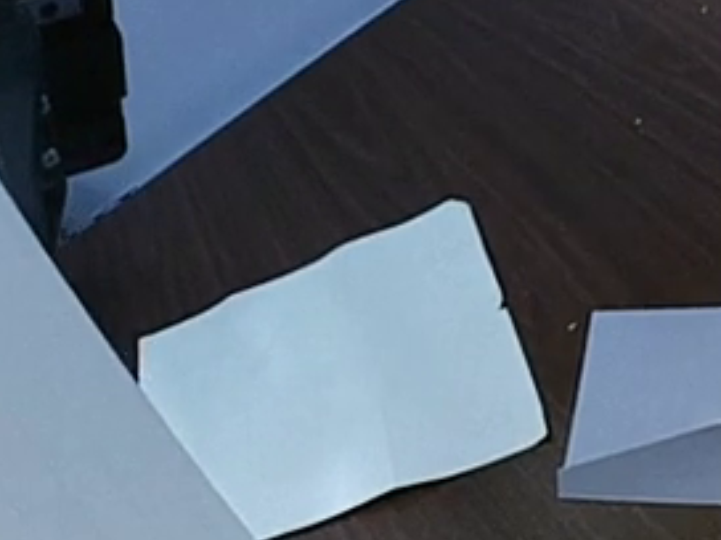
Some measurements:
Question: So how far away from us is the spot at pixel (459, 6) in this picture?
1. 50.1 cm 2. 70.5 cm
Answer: 2

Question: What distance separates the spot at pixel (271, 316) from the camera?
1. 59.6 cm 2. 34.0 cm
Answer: 1

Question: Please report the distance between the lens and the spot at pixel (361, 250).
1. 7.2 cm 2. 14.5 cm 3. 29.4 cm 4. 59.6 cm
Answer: 4

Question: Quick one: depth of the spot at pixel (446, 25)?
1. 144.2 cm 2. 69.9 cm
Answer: 2

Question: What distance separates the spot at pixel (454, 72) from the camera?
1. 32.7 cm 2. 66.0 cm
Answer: 2

